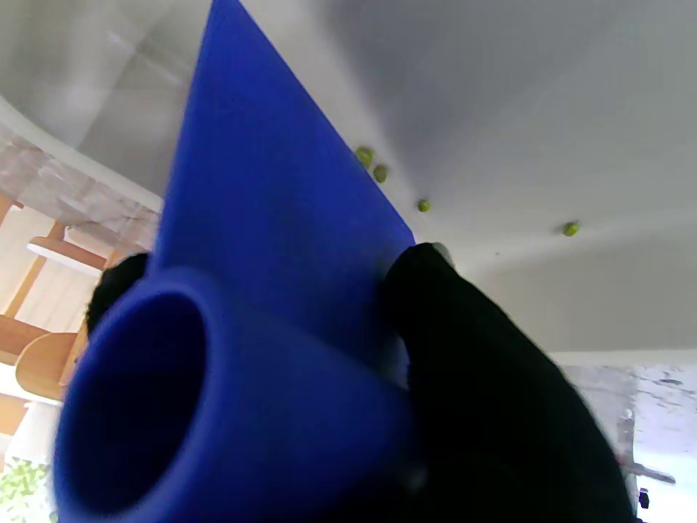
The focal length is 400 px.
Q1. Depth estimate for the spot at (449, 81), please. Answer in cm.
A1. 11.1

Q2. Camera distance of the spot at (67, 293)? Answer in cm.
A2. 29.1

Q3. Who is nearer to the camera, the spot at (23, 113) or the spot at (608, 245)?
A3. spot at (23, 113)

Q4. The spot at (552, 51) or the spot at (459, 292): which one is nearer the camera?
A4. spot at (459, 292)

